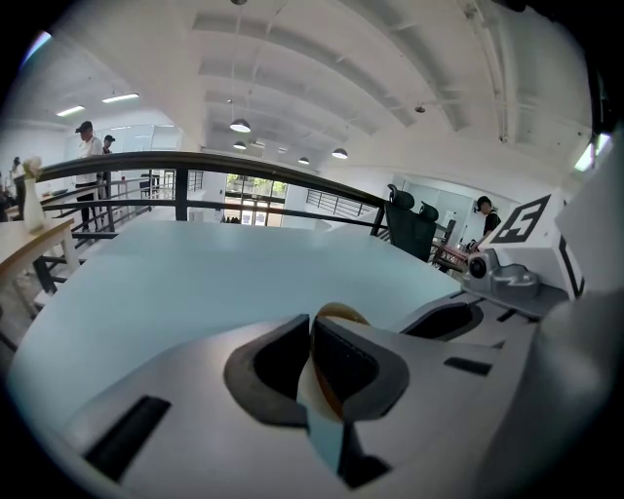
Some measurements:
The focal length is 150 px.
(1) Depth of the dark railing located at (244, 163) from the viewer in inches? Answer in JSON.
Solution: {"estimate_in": 22.3}
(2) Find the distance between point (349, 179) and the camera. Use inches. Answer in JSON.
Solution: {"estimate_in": 203.9}
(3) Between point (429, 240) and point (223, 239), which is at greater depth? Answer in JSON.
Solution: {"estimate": "point (429, 240)"}
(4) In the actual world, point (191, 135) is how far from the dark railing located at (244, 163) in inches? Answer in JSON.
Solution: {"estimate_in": 206.3}
